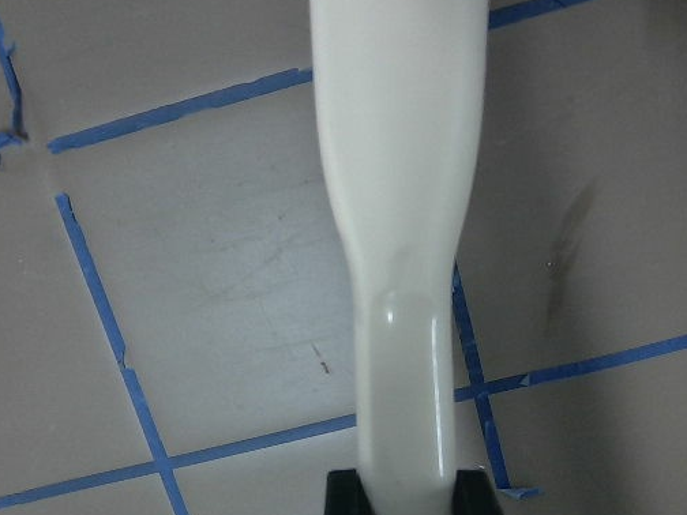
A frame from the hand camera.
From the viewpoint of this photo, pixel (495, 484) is 45.8 centimetres away.
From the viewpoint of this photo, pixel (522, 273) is 42.6 centimetres away.
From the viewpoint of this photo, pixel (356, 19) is 13.9 centimetres away.
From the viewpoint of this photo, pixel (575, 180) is 41.2 centimetres away.
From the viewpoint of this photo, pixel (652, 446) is 44.6 centimetres away.
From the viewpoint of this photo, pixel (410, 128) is 14.1 centimetres away.
